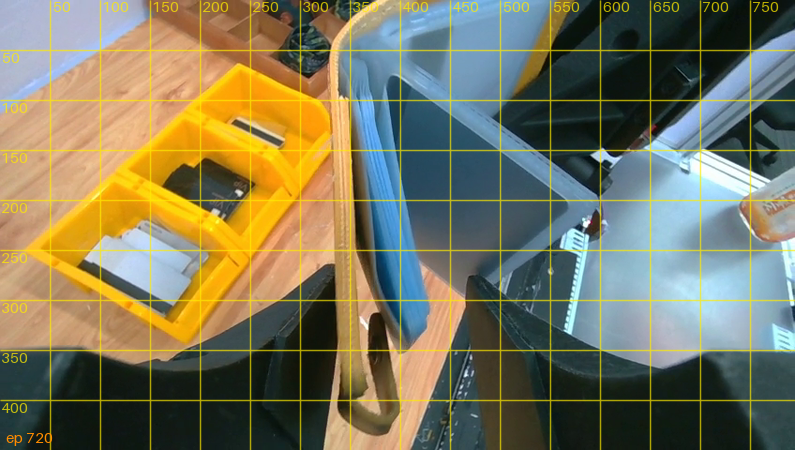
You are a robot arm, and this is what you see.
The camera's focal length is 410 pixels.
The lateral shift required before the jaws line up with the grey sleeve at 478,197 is 2.0 centimetres to the right.
